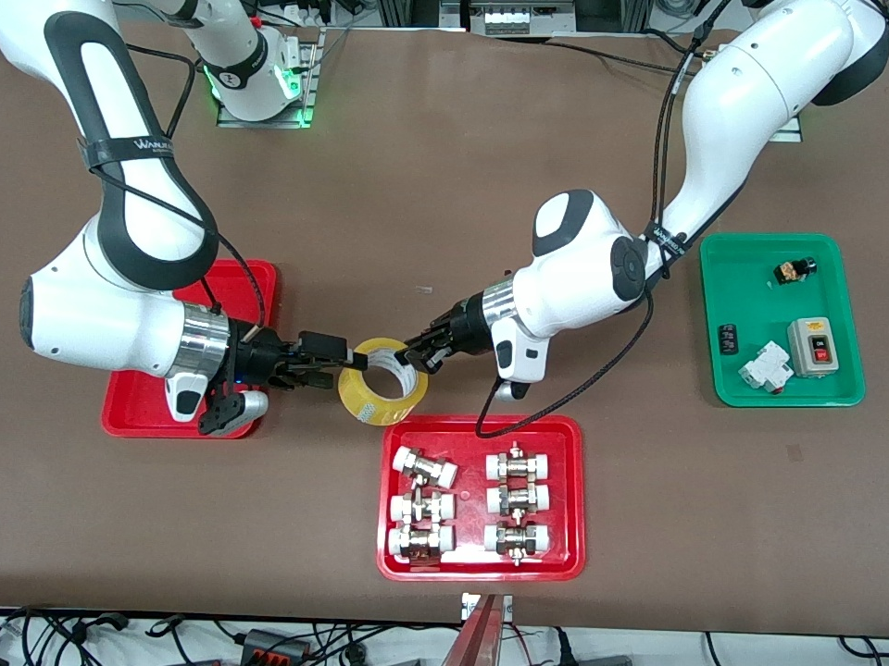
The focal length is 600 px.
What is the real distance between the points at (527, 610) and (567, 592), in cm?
7.0
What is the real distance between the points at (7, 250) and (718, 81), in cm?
131.0
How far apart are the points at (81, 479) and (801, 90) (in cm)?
122.0
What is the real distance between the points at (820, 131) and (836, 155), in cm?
6.2
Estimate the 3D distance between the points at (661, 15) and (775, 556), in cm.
198.4
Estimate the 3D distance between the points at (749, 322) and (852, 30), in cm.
58.7
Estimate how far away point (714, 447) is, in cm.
105.0
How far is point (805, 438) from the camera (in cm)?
105.6
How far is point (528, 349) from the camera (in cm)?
70.5
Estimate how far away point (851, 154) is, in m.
1.240
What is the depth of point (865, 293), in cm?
114.1
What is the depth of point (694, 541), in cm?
100.2
